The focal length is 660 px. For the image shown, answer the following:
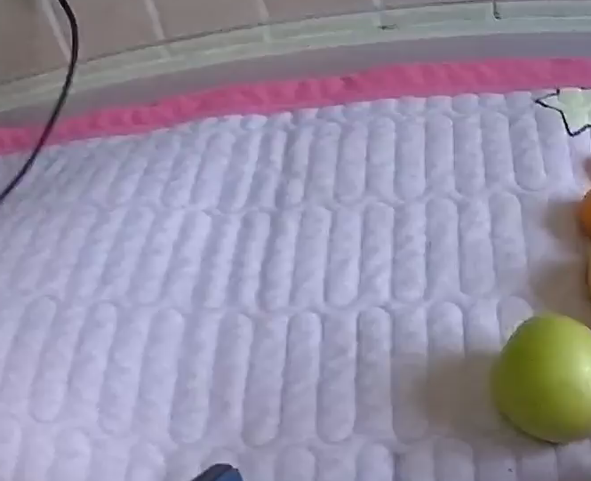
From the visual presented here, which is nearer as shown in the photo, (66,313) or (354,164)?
(66,313)

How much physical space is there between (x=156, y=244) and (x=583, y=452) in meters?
0.22

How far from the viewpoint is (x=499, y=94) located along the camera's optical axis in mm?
362

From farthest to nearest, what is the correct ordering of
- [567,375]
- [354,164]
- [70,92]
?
[70,92], [354,164], [567,375]

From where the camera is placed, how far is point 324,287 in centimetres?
29.7

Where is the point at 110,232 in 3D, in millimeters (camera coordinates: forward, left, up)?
(336, 97, 6)

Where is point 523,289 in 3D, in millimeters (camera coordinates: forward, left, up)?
(274, -98, -21)

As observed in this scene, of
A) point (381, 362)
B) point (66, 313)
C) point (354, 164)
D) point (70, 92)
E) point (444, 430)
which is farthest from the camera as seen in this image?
point (70, 92)

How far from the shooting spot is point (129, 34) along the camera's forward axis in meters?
0.44

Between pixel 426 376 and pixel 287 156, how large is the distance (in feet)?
0.52

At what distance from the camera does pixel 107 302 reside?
0.998ft

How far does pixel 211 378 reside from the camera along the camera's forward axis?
276mm

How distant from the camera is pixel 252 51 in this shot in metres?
0.43

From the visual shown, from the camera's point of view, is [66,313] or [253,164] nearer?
[66,313]

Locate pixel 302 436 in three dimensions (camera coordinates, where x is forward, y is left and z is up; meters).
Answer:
(0.251, -0.002, -0.077)

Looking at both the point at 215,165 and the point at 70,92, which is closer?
the point at 215,165

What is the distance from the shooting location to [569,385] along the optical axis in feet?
0.68

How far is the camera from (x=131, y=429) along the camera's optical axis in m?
0.26

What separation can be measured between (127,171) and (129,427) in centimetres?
16.0

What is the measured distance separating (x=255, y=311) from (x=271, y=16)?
222 millimetres

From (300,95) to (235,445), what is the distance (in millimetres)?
220

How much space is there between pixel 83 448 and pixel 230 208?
14.3cm

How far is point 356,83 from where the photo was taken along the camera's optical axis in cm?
39.0
